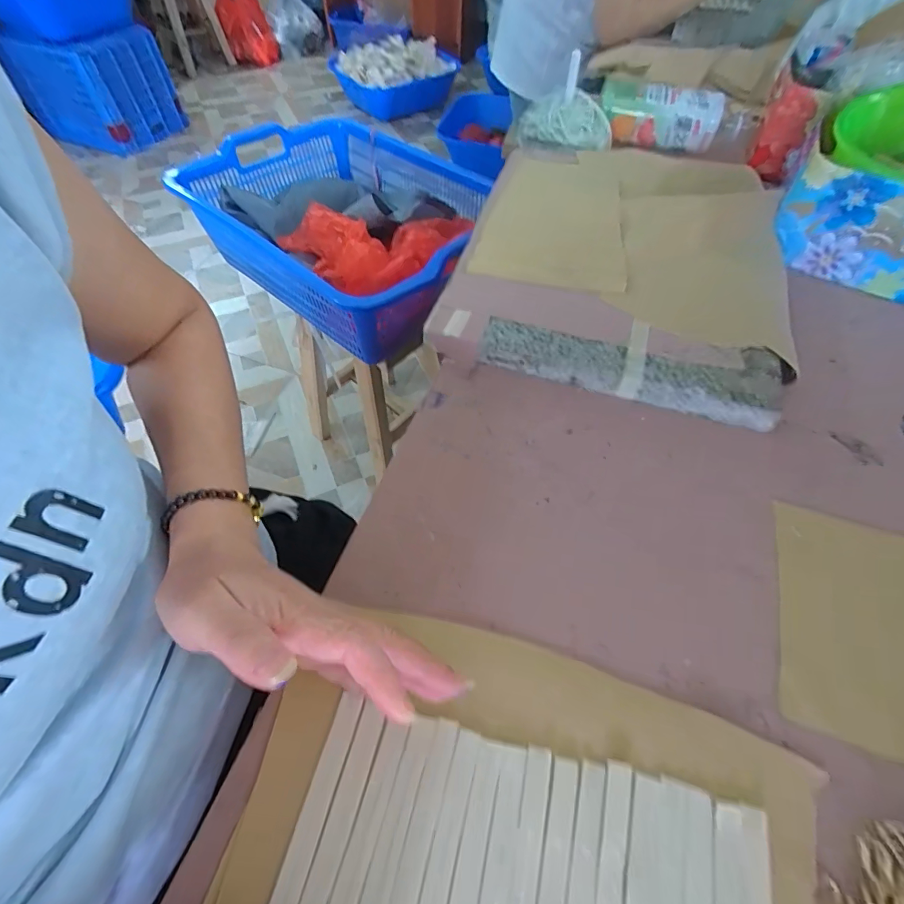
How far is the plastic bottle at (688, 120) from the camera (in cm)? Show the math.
Endpoints: (599, 101), (756, 126)
Actual size ≈ 22.3 cm
Size in the image = sqrt((756 - 599)^2 + (126 - 101)^2) = 159 px
Focal length ≈ 450 px
Distance = focal length * actual size / size in the image = 450 * 22.3 / 159 = 63.1 cm
